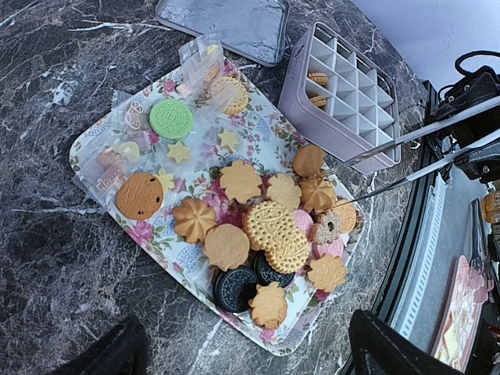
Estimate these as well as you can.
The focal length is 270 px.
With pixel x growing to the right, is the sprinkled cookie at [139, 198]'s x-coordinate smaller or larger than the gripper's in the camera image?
smaller
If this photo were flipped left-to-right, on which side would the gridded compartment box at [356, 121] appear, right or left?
left
